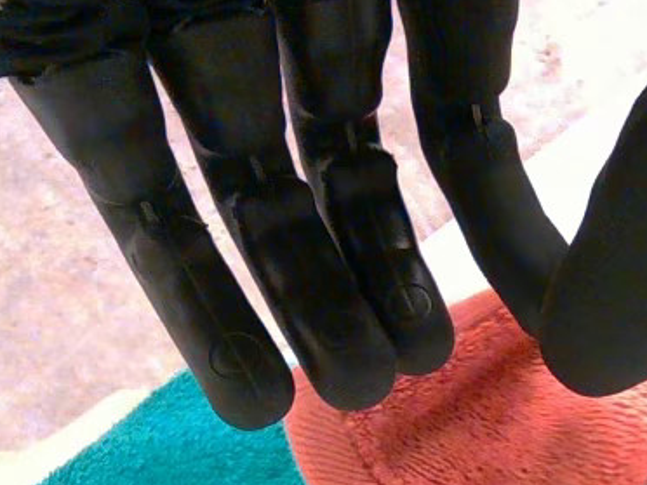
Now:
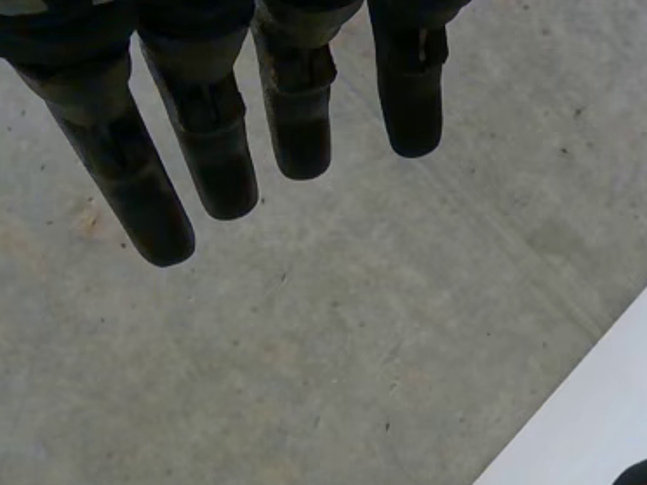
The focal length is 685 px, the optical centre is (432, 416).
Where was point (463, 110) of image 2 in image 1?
out of view
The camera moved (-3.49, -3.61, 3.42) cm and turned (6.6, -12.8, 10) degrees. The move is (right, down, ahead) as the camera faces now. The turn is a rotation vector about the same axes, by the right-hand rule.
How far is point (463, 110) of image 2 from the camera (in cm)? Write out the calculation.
Same point in image 1: out of view, so can't triangulate
Estimated depth: about 63.2 cm
